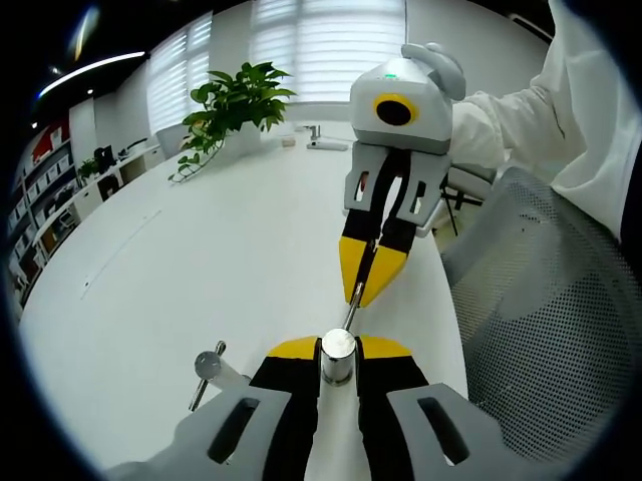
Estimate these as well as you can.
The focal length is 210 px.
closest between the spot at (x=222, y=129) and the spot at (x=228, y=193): spot at (x=228, y=193)
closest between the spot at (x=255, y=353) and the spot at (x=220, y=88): spot at (x=255, y=353)
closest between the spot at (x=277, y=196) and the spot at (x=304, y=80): spot at (x=277, y=196)
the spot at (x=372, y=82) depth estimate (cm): 10.2
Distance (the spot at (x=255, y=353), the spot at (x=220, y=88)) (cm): 77.3
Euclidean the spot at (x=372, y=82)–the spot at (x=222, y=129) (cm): 62.5
